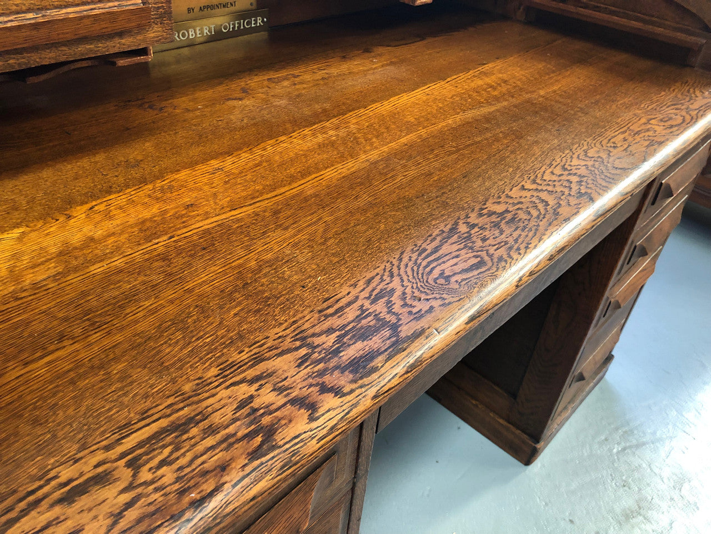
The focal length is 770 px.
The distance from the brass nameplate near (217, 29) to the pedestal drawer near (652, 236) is 3 ft.
